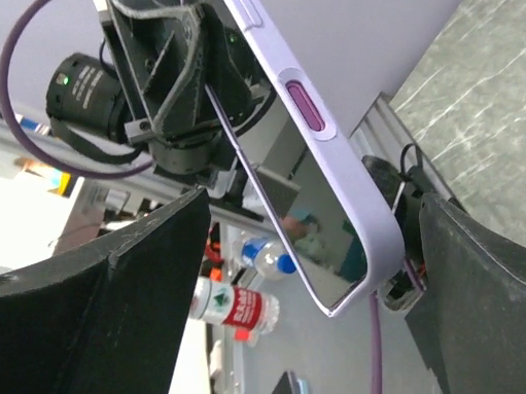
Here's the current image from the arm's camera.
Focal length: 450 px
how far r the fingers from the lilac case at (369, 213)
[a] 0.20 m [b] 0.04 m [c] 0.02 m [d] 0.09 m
[b] 0.04 m
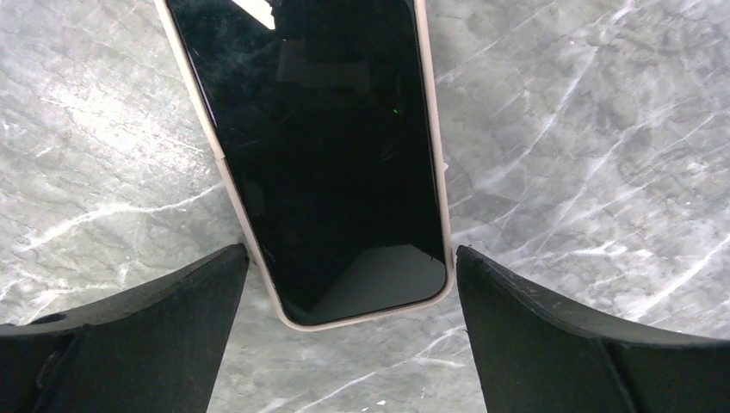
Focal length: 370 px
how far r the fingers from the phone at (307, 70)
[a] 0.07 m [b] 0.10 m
[a] 0.07 m
